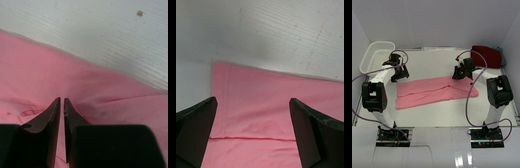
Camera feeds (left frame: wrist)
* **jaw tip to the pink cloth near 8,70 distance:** 121mm
